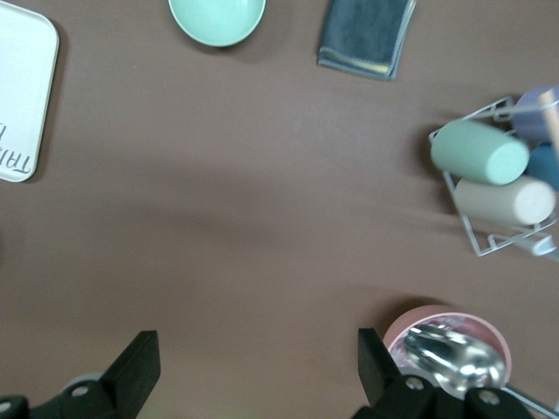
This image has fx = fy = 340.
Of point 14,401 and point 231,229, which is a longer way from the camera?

Point 231,229

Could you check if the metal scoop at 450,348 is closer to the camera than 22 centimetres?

Nope

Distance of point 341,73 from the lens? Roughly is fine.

53 centimetres

